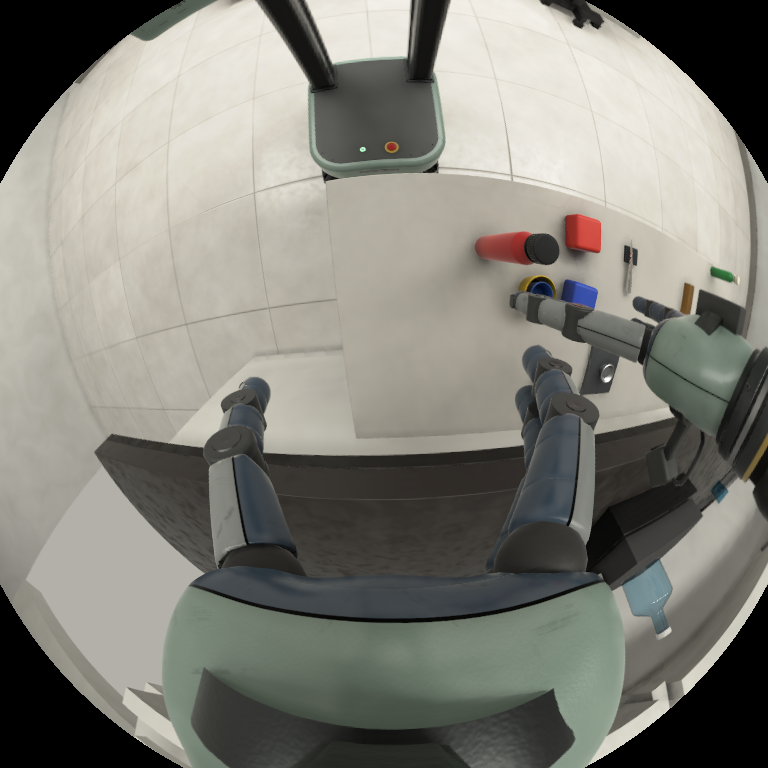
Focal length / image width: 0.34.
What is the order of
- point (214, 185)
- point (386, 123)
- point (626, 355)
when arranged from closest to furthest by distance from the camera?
point (626, 355) < point (386, 123) < point (214, 185)

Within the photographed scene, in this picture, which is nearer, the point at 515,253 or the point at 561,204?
the point at 515,253

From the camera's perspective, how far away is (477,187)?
25.0 cm

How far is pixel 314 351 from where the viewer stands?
1.282 m

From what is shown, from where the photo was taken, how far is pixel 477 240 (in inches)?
11.00

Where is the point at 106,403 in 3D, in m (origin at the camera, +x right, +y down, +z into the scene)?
(-2.851, 0.200, 1.580)

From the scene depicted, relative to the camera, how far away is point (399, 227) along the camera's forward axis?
28.4 centimetres

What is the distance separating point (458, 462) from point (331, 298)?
99.9 cm

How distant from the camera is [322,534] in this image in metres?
0.385

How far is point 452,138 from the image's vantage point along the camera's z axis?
0.759m

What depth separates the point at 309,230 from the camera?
998 millimetres

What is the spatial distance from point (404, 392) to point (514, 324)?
0.194 meters

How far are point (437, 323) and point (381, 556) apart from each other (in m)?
0.422

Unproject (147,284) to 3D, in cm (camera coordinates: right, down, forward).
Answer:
(-148.9, -62.7, 107.7)

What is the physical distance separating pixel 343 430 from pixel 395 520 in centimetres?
38.6

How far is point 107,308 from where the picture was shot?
1.127m

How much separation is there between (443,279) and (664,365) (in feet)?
0.915

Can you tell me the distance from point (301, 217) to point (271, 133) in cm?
51.4

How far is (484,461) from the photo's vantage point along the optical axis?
370mm

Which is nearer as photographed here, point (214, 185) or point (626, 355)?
point (626, 355)

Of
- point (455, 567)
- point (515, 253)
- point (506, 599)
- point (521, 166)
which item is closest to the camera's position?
point (506, 599)

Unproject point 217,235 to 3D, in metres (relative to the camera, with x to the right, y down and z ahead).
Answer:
(-0.843, -0.752, 0.983)

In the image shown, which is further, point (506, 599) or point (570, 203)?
point (570, 203)
